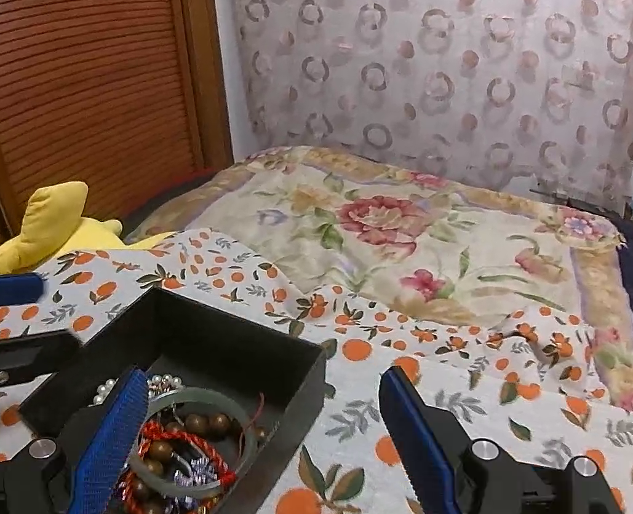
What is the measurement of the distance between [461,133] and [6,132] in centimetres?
186.3

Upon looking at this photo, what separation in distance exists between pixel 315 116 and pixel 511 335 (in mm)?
1778

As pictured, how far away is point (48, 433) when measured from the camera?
163 mm

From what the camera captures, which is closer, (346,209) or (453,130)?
(346,209)

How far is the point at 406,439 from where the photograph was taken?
0.298ft

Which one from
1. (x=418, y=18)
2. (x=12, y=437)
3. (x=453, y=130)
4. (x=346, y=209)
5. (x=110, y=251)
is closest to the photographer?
(x=12, y=437)

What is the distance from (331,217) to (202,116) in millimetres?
605

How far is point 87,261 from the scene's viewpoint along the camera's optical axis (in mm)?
369

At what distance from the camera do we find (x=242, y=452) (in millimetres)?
180

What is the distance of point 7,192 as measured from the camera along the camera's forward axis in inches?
24.44

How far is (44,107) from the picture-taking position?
0.665m

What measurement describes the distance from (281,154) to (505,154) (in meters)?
1.176

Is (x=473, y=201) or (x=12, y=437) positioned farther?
(x=473, y=201)

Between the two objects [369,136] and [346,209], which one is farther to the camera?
[369,136]

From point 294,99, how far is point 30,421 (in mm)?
2102

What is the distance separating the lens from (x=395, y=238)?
0.947 m

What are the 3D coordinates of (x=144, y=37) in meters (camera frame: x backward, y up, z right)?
(-0.890, 0.656, -0.476)

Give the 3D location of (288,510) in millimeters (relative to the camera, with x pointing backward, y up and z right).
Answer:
(-169, -134, -11)

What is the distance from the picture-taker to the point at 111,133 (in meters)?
0.882

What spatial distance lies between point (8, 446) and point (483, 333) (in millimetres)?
649

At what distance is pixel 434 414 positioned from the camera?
9.3 cm

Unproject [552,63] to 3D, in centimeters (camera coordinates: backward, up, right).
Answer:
(-137.1, 91.9, 115.6)

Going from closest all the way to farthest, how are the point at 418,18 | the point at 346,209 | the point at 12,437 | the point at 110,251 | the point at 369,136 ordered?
the point at 12,437 → the point at 110,251 → the point at 346,209 → the point at 418,18 → the point at 369,136
